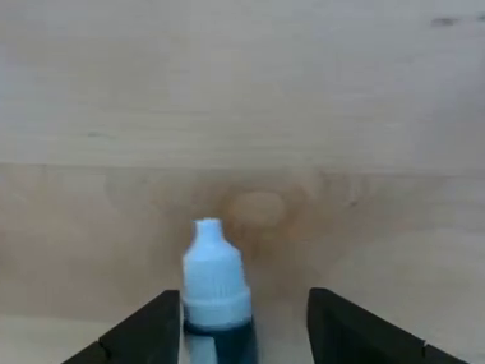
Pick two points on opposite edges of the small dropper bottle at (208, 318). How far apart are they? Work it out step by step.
Actual size ≈ 1.5 cm
Opposite edges: (184, 321), (250, 314)
Size in pixels = √((250 - 184)² + (321 - 314)²) = 66 px
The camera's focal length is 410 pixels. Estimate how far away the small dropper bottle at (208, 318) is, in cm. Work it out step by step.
Distance from the camera = focal length × actual size / size in pixels = 410 × 1.5 / 66 = 9.3 cm
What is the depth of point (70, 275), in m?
0.123
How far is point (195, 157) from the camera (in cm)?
10.9
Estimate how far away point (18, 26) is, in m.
0.106
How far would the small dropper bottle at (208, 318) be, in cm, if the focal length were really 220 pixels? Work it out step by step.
Distance from the camera = focal length × actual size / size in pixels = 220 × 1.5 / 66 = 5.0 cm
